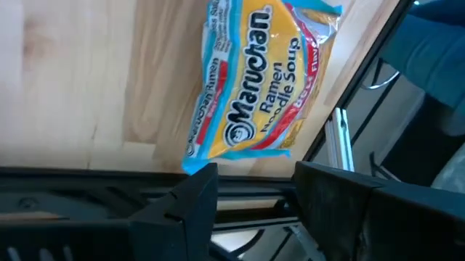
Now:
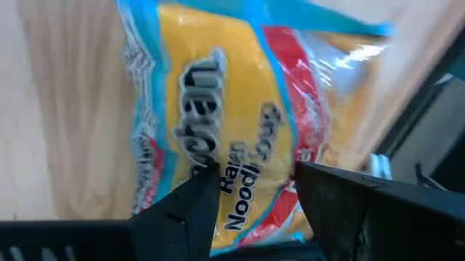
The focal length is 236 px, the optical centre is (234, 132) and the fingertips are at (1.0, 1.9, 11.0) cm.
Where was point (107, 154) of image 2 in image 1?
[164, 87]
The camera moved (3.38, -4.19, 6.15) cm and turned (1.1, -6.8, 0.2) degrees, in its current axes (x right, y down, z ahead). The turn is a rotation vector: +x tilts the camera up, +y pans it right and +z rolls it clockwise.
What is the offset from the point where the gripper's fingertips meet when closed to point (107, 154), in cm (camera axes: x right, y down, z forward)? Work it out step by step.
Same point in image 1: (164, 87)
Lens distortion: small
With the camera's turn undone = (164, 87) rotated by (-1.1, 6.8, -0.2) degrees = (194, 93)
Parallax in x = 194 - 107 = 87 px
Pixels from centre = 194 - 234 = -40 px
Depth = (focal length * move right - pixels from centre * move ahead) / parallax = (236 * 3.38 - (-40) * 6.15) / 87 = (797.68 - (-246)) / 87 = 1043.68 / 87 = 12.0 cm
Right of the camera = (x - centre x) * depth / focal length = (107 - 234) * 12.0 / 236 = -6.5 cm
Down from the camera = (y - centre y) * depth / focal length = (154 - 132) * 12.0 / 236 = 1.1 cm
From the fingertips = (right, down, depth) - fingertips = (-6.5, 1.1, 12.0) - (1.0, 1.9, 11.0) = (-7.5, -0.8, 1.0) cm
Between the fingers? no
